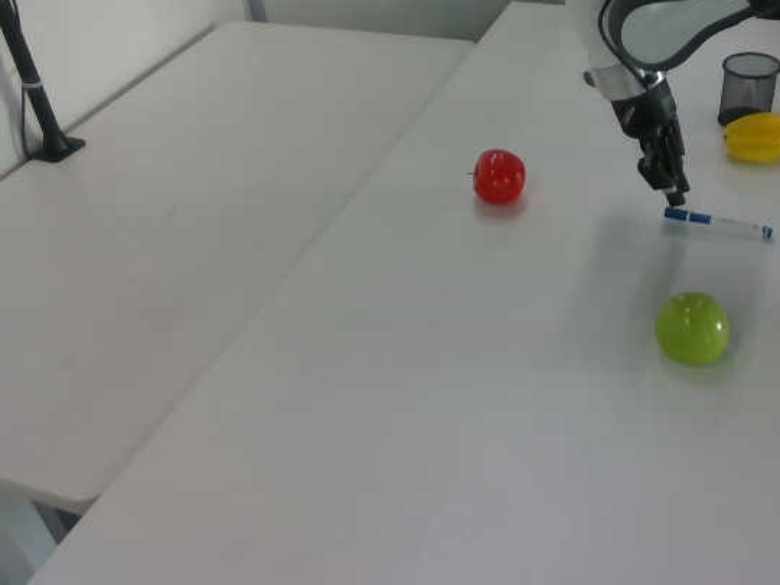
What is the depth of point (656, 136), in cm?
112.2
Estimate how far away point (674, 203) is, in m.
1.174
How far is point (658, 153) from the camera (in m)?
1.126
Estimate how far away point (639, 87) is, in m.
1.075
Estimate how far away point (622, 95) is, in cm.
108.7
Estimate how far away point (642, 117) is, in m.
1.103
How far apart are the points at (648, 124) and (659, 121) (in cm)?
1.5
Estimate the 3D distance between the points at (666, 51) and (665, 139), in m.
0.211
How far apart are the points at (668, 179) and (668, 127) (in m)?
0.072
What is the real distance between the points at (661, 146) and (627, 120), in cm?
5.7
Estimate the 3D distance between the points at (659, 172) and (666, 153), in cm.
3.9
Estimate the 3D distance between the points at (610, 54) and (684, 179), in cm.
23.1
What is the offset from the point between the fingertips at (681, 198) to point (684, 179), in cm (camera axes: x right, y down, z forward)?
0.3, -2.5, -0.3
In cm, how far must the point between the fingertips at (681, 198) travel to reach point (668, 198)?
3.5
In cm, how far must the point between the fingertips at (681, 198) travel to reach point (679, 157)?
5.6
